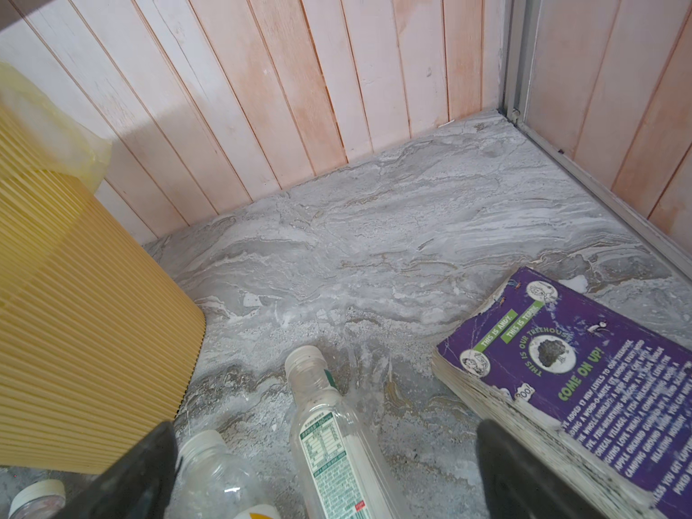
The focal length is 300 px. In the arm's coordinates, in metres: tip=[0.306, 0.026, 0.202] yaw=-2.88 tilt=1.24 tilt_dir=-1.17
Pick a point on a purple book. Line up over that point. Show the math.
Purple book: pixel (666, 415)
Spot straight below the gripper: (399, 499)
Error right in the image ≈ 0.170 m
Error up in the image ≈ 0.035 m
Image right, in the arm's axes = (cos(yaw), sin(yaw)) = (cos(-2.88), sin(-2.88)) = (-0.966, -0.259)
Image up, in the arm's axes = (-sin(yaw), cos(yaw)) = (0.259, -0.966)
Move = error right * image right + error up * image up = 0.170 * (-0.966, -0.259) + 0.035 * (0.259, -0.966) = (-0.155, -0.078) m
Goal = tip + move = (0.306, 0.026) + (-0.155, -0.078) = (0.151, -0.052) m
Length of the move = sqrt((-0.155)^2 + (-0.078)^2) = 0.174 m
Lined up before the move (within 0.02 m)? 0.174 >= 0.02, so no
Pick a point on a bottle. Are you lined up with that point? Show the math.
Bottle: pixel (353, 498)
Spot straight below the gripper: (399, 499)
Error right in the image ≈ -0.026 m
Error up in the image ≈ 0.000 m
Image right, in the arm's axes = (cos(yaw), sin(yaw)) = (cos(-2.88), sin(-2.88)) = (-0.966, -0.259)
Image up, in the arm's axes = (-sin(yaw), cos(yaw)) = (0.259, -0.966)
Move = error right * image right + error up * image up = -0.026 * (-0.966, -0.259) + 0.000 * (0.259, -0.966) = (0.025, 0.007) m
Goal = tip + move = (0.306, 0.026) + (0.025, 0.007) = (0.331, 0.033) m
Length of the move = sqrt(0.025^2 + 0.007^2) = 0.026 m
Lined up (within 0.02 m)? 0.026 >= 0.02, so no
